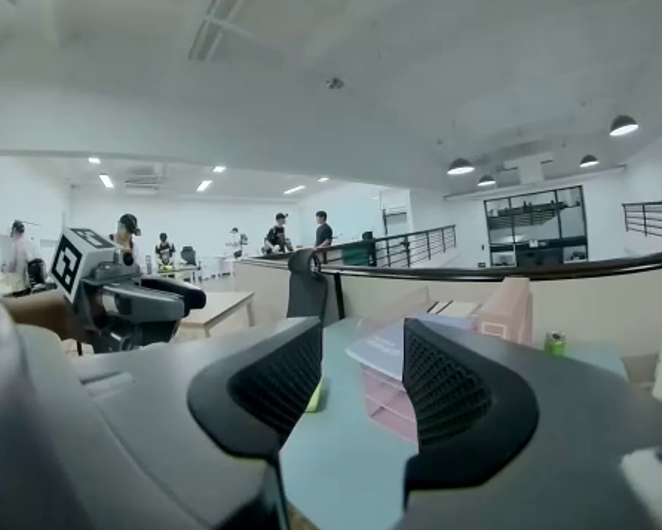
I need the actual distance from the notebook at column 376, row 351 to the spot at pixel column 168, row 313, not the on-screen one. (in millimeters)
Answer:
Going straight from the notebook at column 376, row 351 to the spot at pixel column 168, row 313 covers 354 millimeters.
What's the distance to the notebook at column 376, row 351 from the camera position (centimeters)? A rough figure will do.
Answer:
Relative to the camera, the notebook at column 376, row 351 sits at a depth of 44 centimeters.
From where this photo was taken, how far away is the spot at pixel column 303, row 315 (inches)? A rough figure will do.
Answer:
The spot at pixel column 303, row 315 is at a depth of 52 inches.
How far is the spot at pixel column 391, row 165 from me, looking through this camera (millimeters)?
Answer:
The estimated depth of the spot at pixel column 391, row 165 from the camera is 4030 millimeters.
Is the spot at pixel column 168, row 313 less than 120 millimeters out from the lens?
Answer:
No
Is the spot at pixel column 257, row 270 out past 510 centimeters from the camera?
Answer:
No
